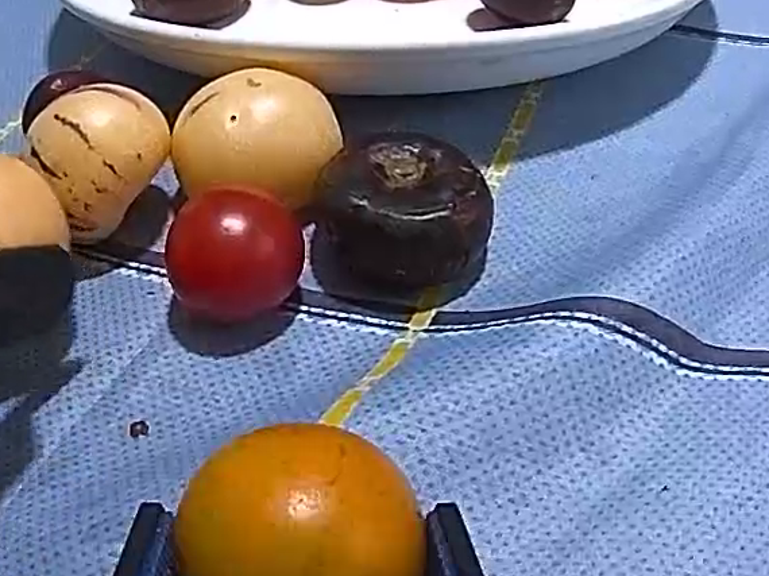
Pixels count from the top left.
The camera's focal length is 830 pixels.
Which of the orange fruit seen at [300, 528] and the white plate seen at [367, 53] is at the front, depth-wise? The orange fruit.
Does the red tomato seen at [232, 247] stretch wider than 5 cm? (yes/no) No.
